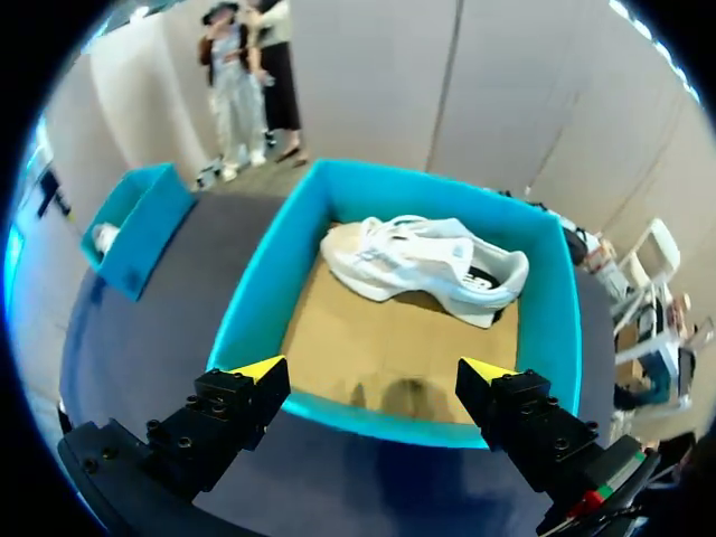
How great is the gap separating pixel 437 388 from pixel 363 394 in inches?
4.01

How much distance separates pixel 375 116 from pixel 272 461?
1445mm

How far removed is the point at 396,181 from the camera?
0.309m

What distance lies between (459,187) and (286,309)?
0.952 feet

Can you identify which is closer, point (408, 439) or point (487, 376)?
point (487, 376)

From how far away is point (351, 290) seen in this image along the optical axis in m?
0.357

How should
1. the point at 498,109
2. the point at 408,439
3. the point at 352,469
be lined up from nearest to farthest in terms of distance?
1. the point at 408,439
2. the point at 352,469
3. the point at 498,109

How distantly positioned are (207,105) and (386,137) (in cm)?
158.7

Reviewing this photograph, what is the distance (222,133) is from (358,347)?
6.674 feet

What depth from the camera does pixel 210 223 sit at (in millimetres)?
436

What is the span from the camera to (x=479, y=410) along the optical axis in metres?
0.086

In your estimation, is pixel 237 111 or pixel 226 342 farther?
pixel 237 111

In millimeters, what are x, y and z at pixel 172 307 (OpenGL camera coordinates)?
(-394, -62, -337)

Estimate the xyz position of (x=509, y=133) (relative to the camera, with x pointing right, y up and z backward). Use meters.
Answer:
(0.794, 0.825, -1.020)

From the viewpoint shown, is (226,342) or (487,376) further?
(226,342)

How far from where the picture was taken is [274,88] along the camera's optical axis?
3.819 feet

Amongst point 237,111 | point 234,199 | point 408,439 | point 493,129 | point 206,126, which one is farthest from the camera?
point 206,126

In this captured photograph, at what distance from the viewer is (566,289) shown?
22.5 centimetres

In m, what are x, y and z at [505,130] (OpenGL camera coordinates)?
(0.757, 0.833, -1.008)

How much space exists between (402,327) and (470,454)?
0.222 m

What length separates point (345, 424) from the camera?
0.506 ft

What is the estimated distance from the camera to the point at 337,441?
0.838ft

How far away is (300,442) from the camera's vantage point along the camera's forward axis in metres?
0.251
